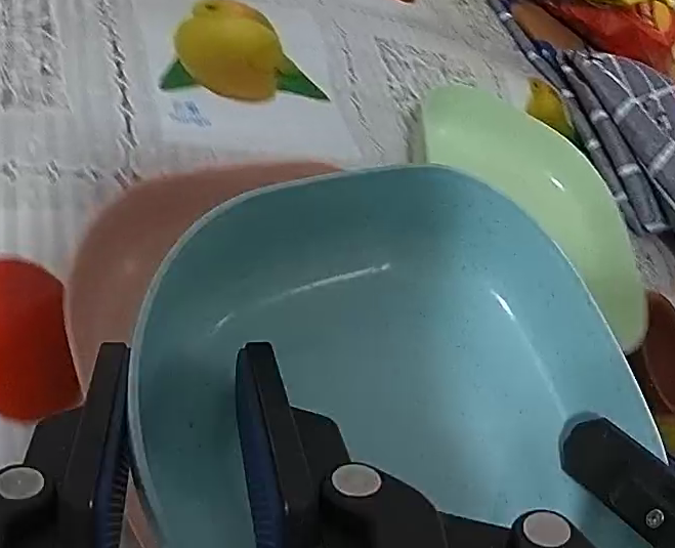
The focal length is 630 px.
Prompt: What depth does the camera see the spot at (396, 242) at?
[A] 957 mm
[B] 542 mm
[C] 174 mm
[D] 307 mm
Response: [C]

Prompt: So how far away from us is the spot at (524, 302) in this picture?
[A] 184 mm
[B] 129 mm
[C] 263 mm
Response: [A]

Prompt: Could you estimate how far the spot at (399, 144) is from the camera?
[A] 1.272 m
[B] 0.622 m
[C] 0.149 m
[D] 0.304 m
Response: [D]

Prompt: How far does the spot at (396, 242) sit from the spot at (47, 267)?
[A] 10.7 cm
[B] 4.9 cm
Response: [A]

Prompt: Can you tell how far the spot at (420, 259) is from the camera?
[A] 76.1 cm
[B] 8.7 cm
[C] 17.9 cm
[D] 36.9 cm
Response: [C]

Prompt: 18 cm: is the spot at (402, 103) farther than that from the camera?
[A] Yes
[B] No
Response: [A]

